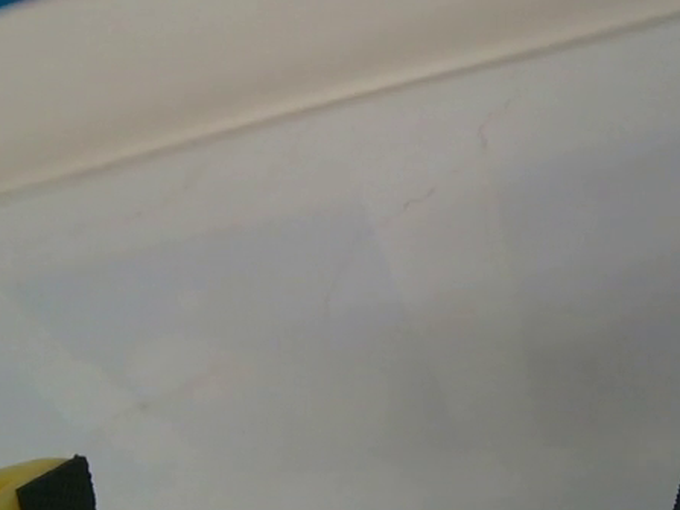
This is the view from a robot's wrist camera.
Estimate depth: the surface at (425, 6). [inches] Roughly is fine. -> Somewhere near 17 inches.
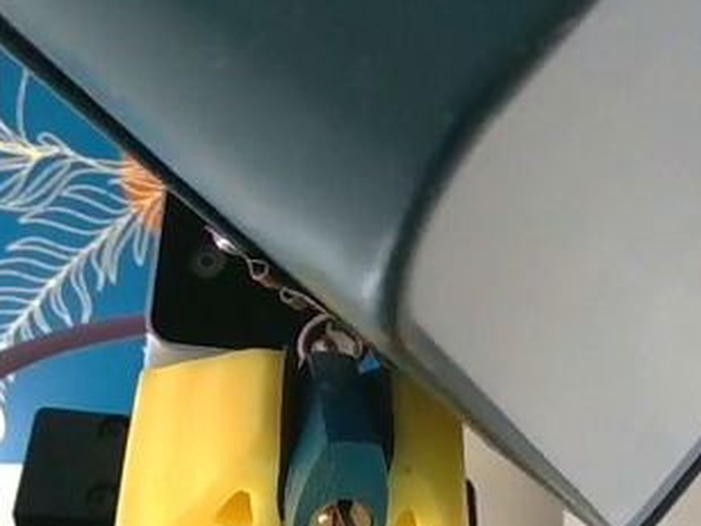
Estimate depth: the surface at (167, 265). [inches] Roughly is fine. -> Somewhere near 8 inches.
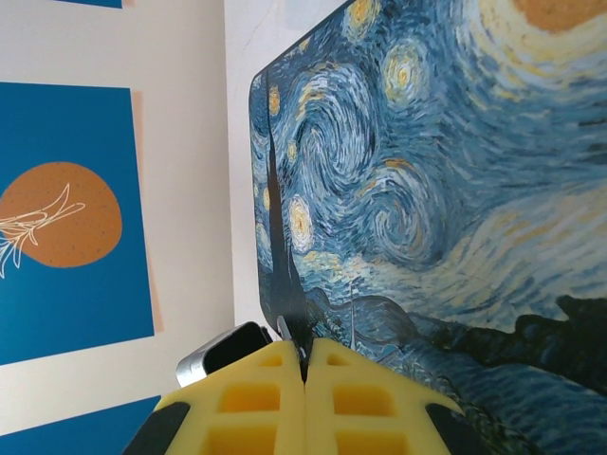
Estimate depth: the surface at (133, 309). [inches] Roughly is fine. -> Somewhere near 25 inches.
